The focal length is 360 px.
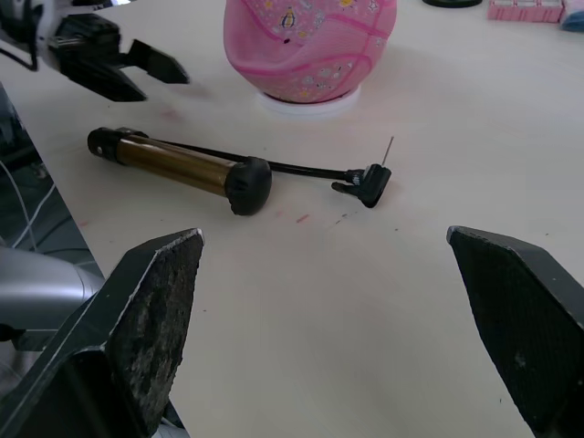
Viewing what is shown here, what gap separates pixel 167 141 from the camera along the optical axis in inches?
14.53

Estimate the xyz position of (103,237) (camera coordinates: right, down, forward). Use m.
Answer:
(-0.151, 0.017, 0.284)

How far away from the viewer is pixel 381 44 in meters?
0.33

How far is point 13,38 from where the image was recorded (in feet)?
1.05

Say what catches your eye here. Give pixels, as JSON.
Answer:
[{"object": "needle", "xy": [387, 151]}, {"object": "white ring", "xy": [311, 109]}]

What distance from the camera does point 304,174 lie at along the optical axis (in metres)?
0.31

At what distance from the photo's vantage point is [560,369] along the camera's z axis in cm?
6.1

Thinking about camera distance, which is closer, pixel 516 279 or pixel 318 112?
pixel 516 279

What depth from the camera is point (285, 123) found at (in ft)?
1.24

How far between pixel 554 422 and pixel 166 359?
2.92 inches

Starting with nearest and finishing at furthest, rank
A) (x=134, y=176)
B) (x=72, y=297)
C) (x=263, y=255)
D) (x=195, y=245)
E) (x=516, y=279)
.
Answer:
(x=516, y=279) < (x=195, y=245) < (x=263, y=255) < (x=134, y=176) < (x=72, y=297)

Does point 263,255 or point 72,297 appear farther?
point 72,297

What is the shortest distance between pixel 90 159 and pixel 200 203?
14.6 cm

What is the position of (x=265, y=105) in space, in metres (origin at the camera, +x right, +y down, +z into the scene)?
(-0.030, -0.125, 0.405)

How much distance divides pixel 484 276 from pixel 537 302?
19 mm

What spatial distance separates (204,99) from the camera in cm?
42.7

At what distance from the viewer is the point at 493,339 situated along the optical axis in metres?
0.08

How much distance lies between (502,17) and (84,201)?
0.62m
